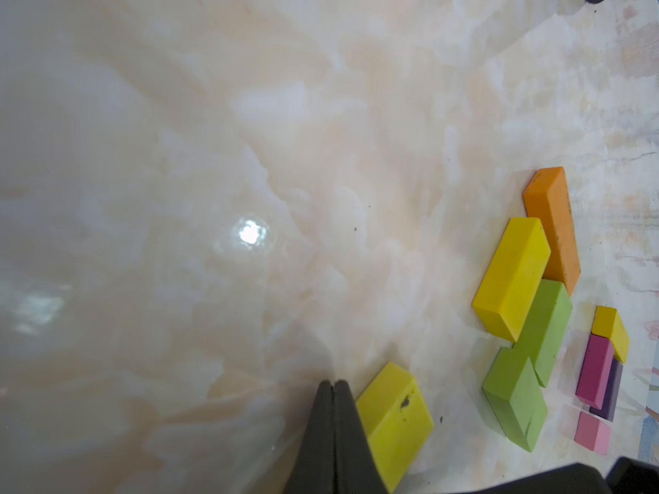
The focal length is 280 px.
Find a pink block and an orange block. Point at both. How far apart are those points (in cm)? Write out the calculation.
Pink block: at (592, 383), depth ≈ 26.3 cm
Orange block: at (545, 196), depth ≈ 16.1 cm
Gap in the image plane ≈ 19.4 cm
Depth gap = 26.3 - 16.1 = 10.2 cm
Straight-line distance = √(gap in the image plane² + depth gap²) = √(19.4² + 10.2²) = 21.9 cm
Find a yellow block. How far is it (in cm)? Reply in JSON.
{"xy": [510, 283], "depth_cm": 13.9}
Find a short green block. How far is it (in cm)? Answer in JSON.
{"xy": [543, 333], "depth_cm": 17.2}
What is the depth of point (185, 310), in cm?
7.1
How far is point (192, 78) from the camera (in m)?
0.068
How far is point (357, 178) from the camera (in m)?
0.098
